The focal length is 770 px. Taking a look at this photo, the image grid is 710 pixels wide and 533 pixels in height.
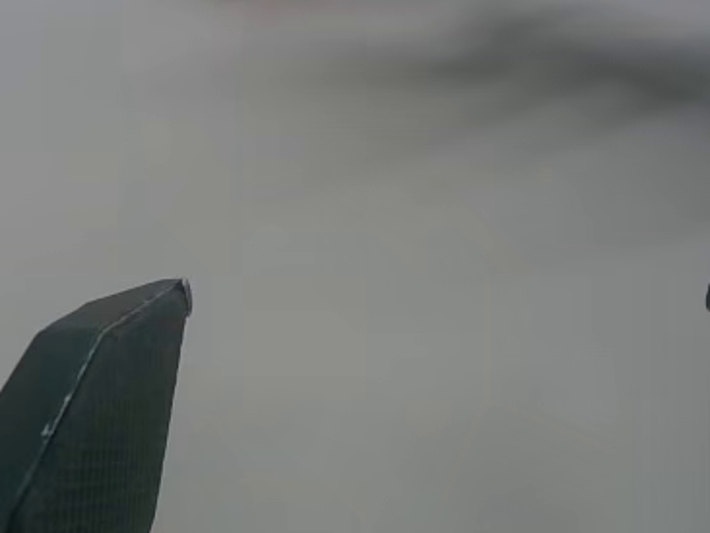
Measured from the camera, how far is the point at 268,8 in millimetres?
317

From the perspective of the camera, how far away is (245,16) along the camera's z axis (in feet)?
1.023

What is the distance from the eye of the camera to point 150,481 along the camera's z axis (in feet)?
0.280

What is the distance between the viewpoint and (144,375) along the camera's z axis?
85 millimetres

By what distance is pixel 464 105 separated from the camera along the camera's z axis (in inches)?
10.45

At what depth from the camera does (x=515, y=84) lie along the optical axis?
0.275 meters

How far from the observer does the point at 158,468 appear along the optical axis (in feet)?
0.289

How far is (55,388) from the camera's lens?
0.069m

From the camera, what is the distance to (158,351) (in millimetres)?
90
